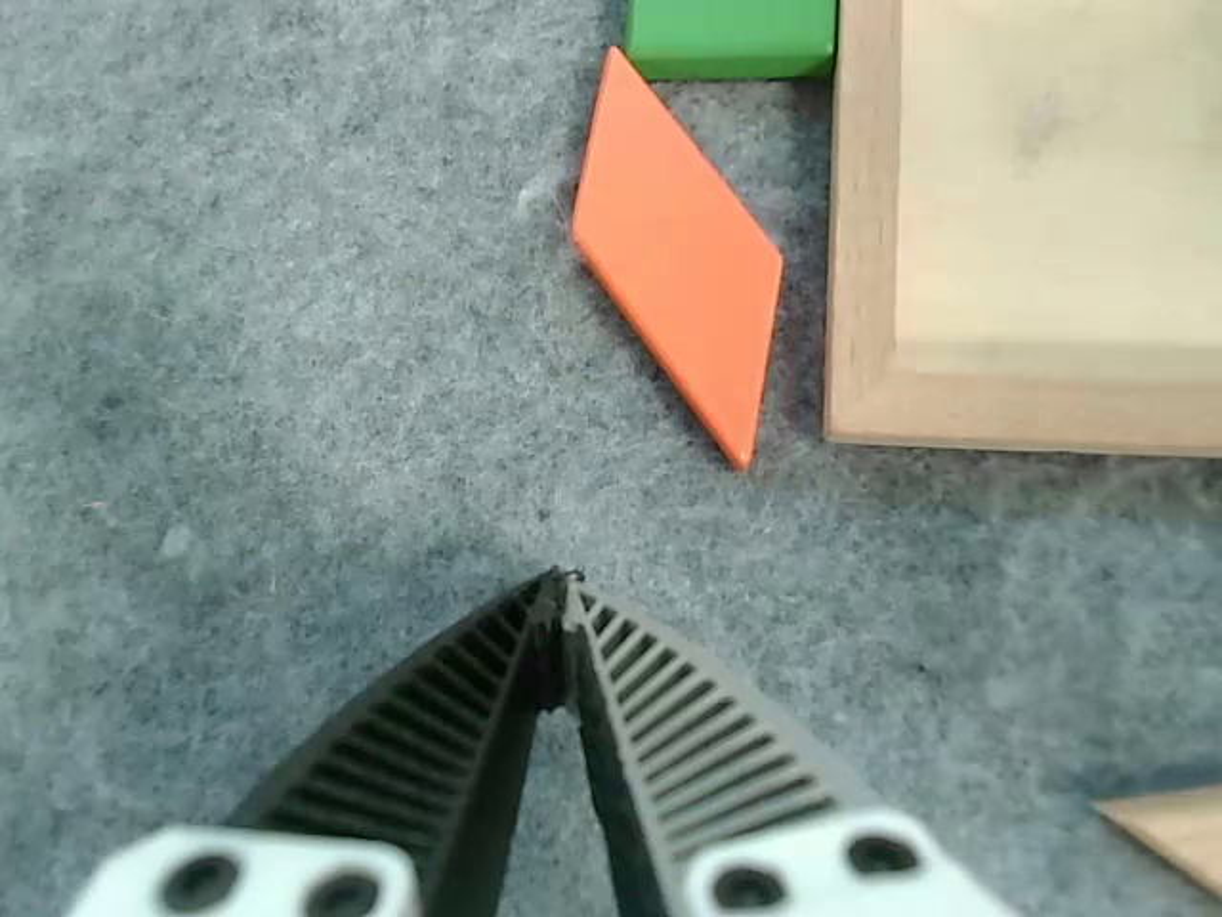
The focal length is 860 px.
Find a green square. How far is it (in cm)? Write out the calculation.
Position in the image: (680, 39)
Endpoints: (629, 40), (835, 40)
Size in the image = 835 - 629 = 206 px
Real size ~ 3.4 cm
Distance = focal length * real size / size in the image = 860 * 3.4 / 206 = 14.2 cm
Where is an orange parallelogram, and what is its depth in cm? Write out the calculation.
Position in the image: (669, 237)
Endpoints: (617, 303), (745, 209)
Size in the image = sqrt((745 - 617)**2 + (303 - 209)**2) = 159 px
Real size ~ 2.5 cm
Distance = focal length * real size / size in the image = 860 * 2.5 / 159 = 13.5 cm
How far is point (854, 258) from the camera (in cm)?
13.3
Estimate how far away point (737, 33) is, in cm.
14.2
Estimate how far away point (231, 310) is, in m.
0.158
